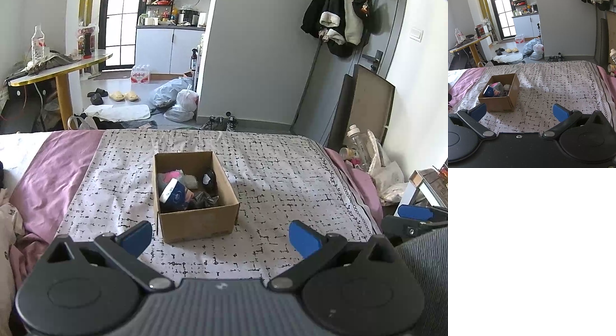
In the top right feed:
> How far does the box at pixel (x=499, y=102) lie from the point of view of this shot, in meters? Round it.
0.44 meters.
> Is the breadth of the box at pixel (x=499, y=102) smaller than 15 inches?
Yes.
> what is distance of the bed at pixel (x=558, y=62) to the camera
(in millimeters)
733 millimeters.
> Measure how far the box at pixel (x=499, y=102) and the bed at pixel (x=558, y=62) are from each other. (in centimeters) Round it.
53 centimeters.
